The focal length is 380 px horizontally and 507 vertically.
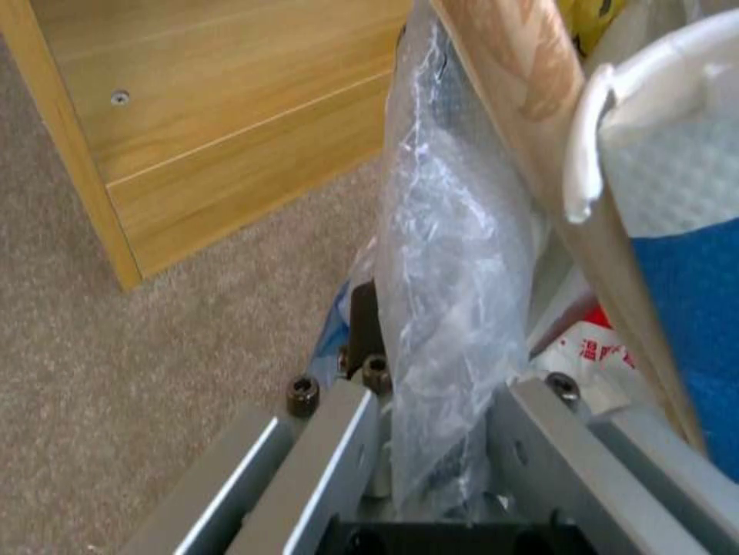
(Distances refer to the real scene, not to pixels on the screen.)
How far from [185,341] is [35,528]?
14.0 centimetres

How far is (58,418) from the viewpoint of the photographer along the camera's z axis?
300 millimetres

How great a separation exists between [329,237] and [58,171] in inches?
11.62

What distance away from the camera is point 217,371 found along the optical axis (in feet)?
1.11

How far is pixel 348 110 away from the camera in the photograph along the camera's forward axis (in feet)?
1.36

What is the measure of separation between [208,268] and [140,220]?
2.96 inches

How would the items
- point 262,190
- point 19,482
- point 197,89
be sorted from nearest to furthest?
point 19,482
point 197,89
point 262,190

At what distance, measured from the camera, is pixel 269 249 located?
1.330ft

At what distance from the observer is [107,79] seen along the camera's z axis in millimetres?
334

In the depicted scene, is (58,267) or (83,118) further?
(58,267)

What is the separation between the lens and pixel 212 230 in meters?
0.39

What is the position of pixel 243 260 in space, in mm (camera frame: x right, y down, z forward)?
(-131, -15, 394)

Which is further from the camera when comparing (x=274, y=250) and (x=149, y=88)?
(x=274, y=250)

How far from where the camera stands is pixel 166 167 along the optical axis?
310 mm

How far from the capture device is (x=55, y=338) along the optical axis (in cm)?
32.6

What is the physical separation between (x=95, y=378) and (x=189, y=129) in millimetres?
180

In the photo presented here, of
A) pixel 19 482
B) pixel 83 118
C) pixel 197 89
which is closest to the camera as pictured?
pixel 19 482

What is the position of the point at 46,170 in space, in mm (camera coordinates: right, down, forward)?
(-343, -87, 395)

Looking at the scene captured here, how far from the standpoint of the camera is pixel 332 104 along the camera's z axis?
0.39 m

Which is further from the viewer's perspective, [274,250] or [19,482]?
[274,250]

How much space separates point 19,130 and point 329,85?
0.35 m

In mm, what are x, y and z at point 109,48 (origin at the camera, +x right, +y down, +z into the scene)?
(-246, -165, 353)

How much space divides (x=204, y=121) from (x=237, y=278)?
11.7cm
